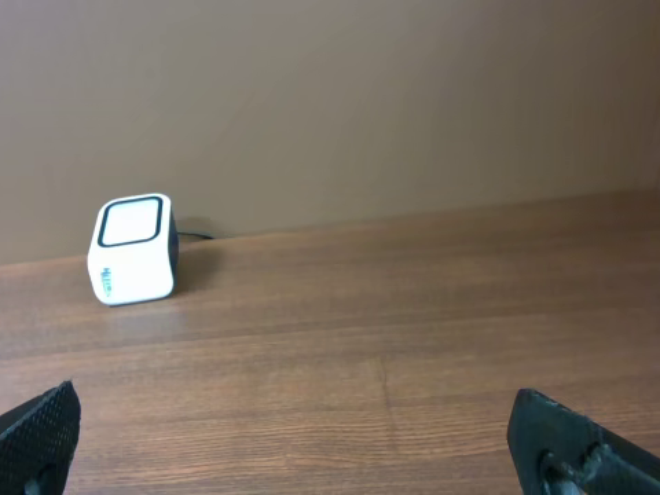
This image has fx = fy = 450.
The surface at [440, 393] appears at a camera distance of 34.0 centimeters.
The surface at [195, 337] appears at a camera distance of 42.4 centimeters.
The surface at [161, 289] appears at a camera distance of 48.5 centimeters.
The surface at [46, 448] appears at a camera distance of 7.8 centimeters.
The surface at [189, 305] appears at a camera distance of 47.5 centimeters.
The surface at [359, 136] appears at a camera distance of 58.6 centimeters.
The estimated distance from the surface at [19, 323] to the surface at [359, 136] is 46.1 centimeters.
